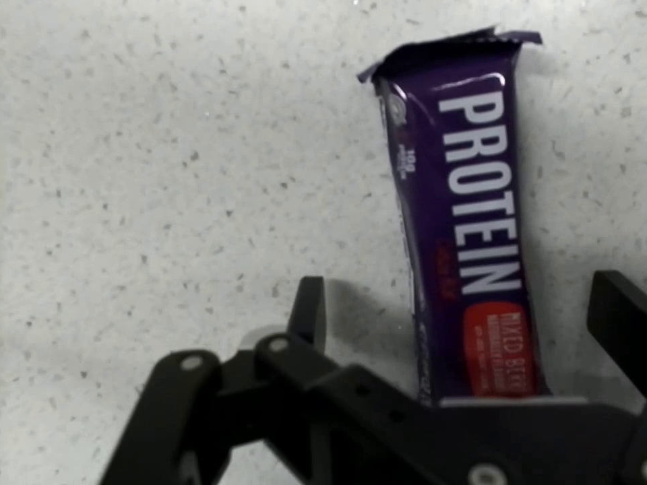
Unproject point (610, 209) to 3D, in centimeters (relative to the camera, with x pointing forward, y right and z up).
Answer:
(14.6, 9.0, 1.0)

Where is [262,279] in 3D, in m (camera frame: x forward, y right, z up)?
(0.173, -0.021, -0.013)

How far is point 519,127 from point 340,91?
0.056m

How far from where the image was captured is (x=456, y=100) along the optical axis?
13.0 cm

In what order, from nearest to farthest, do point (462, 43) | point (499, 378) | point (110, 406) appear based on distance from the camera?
point (462, 43)
point (499, 378)
point (110, 406)

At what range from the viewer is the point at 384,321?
0.169 meters

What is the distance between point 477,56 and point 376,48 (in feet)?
0.110

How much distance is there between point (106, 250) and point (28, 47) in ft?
0.230

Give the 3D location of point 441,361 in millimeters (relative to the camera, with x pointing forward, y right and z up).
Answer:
(150, 37, -37)

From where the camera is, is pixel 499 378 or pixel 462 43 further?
pixel 499 378

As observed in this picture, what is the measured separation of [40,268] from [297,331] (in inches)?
4.56

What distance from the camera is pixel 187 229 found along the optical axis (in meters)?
0.173

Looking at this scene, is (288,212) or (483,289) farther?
(288,212)

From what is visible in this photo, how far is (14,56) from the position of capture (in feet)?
0.555

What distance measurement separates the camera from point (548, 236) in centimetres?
15.2

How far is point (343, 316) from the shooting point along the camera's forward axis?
0.171 m

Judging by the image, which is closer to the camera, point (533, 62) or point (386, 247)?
point (533, 62)

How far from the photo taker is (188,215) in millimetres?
172

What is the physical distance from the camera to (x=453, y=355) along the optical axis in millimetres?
148

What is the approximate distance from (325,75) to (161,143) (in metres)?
0.059

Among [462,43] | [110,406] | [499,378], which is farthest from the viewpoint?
[110,406]

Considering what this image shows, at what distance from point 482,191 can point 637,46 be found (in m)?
0.063

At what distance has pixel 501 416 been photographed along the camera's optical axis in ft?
0.291
